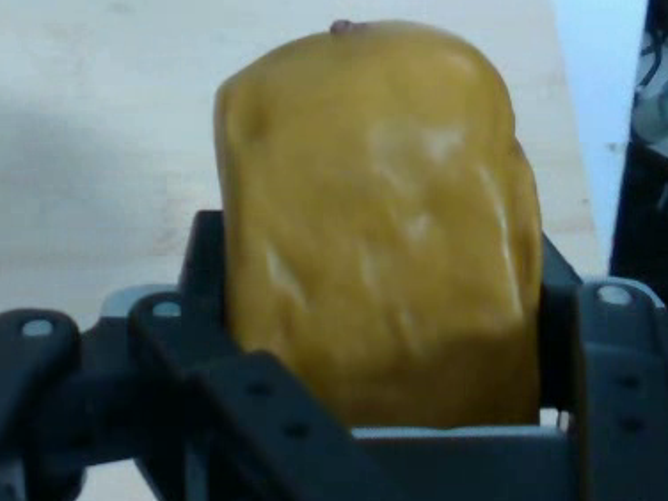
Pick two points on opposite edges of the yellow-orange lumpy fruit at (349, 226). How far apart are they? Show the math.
Actual size ≈ 4.7 cm
Edge pixels: (223, 232), (541, 218)
Size in pixels = √((541 - 223)² + (232 - 218)²) = 318 px
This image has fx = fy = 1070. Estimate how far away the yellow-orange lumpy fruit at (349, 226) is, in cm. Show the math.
Depth = focal length · actual size / size in pixels = 1070 · 4.7 / 318 = 15.8 cm
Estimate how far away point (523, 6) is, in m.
0.36
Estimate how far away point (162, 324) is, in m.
0.14
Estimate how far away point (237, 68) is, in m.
0.33
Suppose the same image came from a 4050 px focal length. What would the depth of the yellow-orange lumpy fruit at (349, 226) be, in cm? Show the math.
Depth = focal length · actual size / size in pixels = 4050 · 4.7 / 318 = 59.9 cm
